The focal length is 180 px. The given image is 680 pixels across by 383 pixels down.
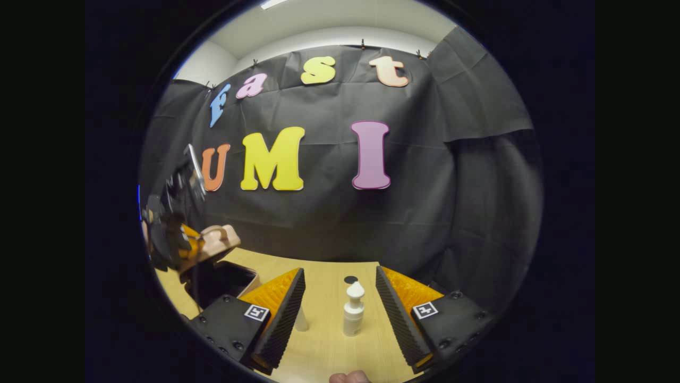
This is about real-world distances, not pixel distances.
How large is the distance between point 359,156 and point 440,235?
60.9cm

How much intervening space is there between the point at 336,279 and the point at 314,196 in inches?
16.65

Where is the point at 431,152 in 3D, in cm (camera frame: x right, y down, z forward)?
(45.6, -30.4, 71.9)

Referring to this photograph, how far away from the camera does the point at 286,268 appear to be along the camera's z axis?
0.752 metres

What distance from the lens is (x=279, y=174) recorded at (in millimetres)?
788

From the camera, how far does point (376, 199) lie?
30.18 inches

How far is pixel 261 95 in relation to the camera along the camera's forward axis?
72.2 centimetres

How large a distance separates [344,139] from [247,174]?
0.529 meters

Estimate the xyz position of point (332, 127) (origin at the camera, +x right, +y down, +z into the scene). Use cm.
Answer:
(-1.7, -41.3, 72.3)

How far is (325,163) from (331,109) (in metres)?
0.310

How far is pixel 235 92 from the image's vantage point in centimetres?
75.9

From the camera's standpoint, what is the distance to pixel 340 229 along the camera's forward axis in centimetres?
80.6

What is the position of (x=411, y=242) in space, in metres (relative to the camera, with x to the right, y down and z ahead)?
(0.369, 0.191, 0.791)

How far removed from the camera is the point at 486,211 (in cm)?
56.2

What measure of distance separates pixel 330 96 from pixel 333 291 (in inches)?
38.89

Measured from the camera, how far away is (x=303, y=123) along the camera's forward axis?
737mm

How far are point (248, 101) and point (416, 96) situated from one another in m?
0.927

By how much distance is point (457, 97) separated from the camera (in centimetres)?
56.7
